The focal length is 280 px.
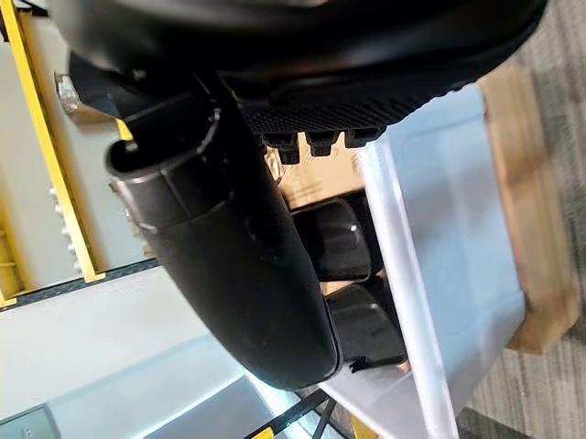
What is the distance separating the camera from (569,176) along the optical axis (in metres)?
0.504

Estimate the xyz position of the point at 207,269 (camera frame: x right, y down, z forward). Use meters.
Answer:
(-0.019, 0.009, 0.061)

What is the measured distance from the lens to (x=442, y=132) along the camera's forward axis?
0.397 metres

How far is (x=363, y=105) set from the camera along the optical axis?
6.2 cm

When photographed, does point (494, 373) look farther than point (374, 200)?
Yes

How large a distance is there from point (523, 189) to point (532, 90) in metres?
0.203

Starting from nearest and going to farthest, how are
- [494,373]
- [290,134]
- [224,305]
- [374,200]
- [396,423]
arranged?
[224,305], [290,134], [374,200], [396,423], [494,373]

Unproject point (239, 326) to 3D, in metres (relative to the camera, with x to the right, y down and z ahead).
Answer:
(-0.013, 0.024, 0.068)

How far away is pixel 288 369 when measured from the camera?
7.8cm

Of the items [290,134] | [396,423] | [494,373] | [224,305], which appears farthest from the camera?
[494,373]

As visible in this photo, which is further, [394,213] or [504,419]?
[504,419]

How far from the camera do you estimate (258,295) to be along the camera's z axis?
0.066 metres

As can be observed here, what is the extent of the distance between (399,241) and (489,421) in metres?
0.847

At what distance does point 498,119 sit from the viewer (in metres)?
0.471

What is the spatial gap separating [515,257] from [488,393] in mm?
544

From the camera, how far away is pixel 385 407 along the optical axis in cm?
46.7

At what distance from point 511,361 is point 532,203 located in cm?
45.1

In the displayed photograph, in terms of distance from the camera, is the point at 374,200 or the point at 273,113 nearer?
the point at 273,113

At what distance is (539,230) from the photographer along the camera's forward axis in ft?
1.578

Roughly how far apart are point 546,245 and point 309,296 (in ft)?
1.965

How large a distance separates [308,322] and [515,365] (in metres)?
0.879

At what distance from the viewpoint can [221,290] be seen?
0.063 metres

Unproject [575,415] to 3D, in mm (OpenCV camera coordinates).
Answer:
(629, 420, 594)
